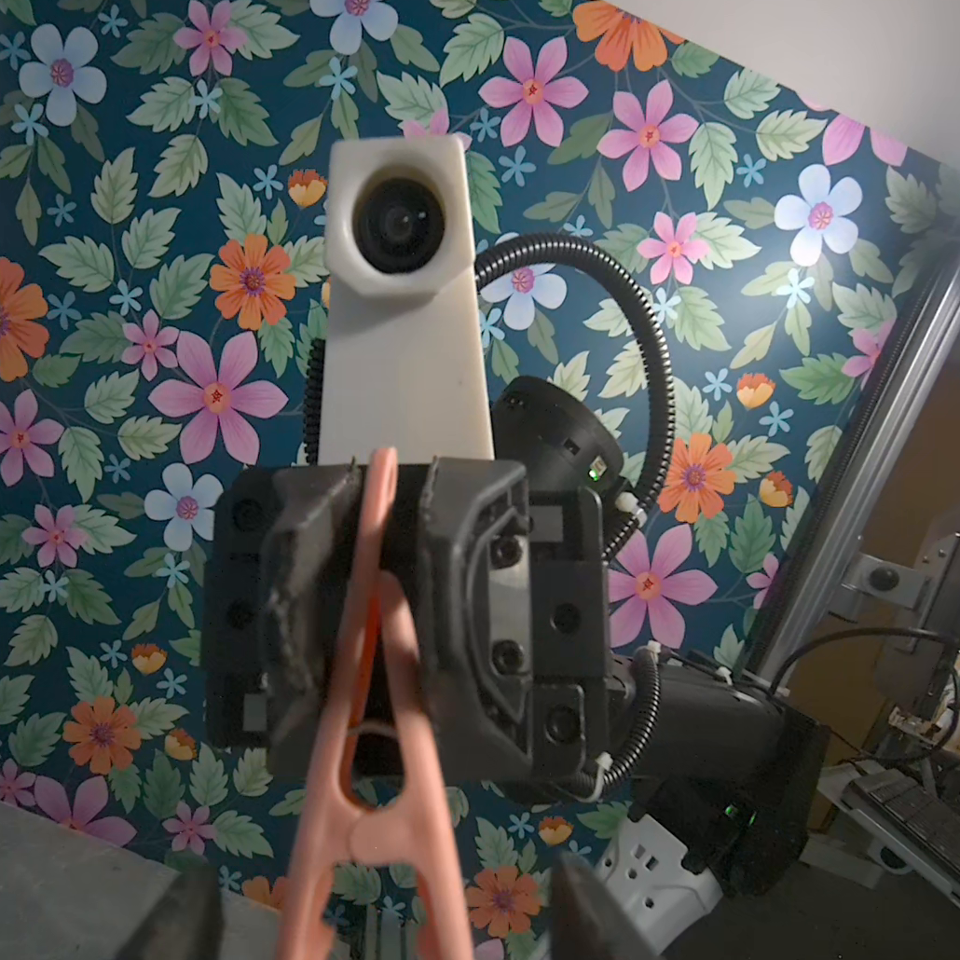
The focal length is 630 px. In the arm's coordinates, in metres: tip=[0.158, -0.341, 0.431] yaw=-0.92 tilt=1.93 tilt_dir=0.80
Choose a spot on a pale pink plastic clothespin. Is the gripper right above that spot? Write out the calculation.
Pale pink plastic clothespin: pixel (417, 812)
Where the gripper would land: (395, 889)
Gap right in the image ≈ -0.001 m
Gap up in the image ≈ 0.003 m
Image right, in the arm's axes = (cos(yaw), sin(yaw)) = (cos(-0.92), sin(-0.92)) = (0.606, -0.796)
Image up, in the arm's axes = (-sin(yaw), cos(yaw)) = (0.796, 0.606)
Move = gap right · image right + gap up · image up = -0.001 · (0.606, -0.796) + 0.003 · (0.796, 0.606) = (0.002, 0.003) m
Target = tip + move = (0.158, -0.341) + (0.002, 0.003) = (0.160, -0.338) m
Distance to move = √(0.002² + 0.003²) = 0.004 m
Lined up (within 0.02 m)? 0.004 < 0.02, so yes
